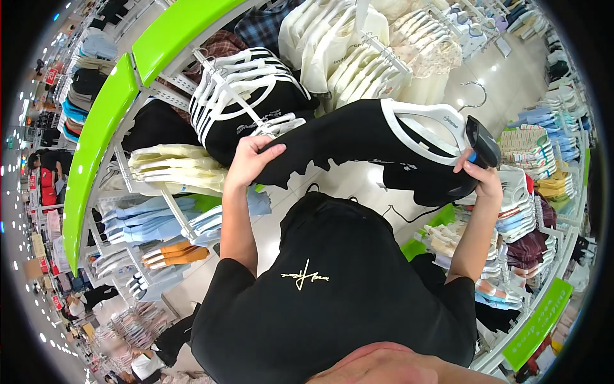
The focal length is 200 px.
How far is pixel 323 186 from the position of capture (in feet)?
5.134

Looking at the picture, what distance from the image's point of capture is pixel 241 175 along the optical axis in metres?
0.392

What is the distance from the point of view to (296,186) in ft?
5.173

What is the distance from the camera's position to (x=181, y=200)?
3.402ft

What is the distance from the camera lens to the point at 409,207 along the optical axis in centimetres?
148.0

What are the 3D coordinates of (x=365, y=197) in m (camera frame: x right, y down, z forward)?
(0.480, 0.047, 1.483)

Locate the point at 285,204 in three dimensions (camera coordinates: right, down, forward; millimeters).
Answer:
(-146, 105, 1572)

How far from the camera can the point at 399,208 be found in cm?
144.7

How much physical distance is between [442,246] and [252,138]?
899 mm

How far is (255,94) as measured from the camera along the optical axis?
0.527 m

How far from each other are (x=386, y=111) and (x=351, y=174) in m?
1.195

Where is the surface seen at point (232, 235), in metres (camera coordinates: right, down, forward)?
(-0.160, 0.099, 0.420)

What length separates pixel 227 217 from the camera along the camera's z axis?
1.365 feet

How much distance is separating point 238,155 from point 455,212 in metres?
1.490

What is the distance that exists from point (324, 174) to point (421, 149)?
123.6 centimetres

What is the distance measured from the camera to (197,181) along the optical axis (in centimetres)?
54.3

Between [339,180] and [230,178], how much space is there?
47.68 inches
